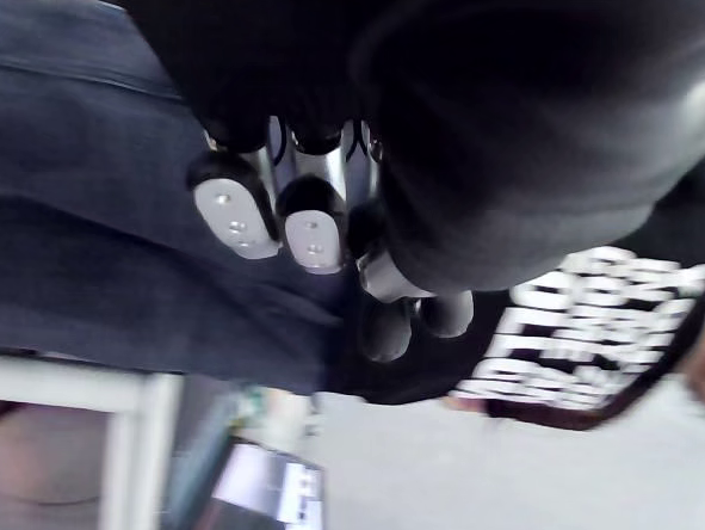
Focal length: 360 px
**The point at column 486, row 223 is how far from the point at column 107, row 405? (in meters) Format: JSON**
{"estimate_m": 0.496}

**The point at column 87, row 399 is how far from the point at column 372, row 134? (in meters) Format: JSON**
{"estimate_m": 0.495}

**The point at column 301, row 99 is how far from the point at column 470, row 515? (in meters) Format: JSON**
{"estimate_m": 1.113}

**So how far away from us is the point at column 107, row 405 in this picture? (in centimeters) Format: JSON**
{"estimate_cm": 41.8}

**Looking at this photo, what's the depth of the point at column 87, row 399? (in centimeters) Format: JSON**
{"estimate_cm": 41.8}

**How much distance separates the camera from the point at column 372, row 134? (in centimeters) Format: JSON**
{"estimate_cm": 7.4}

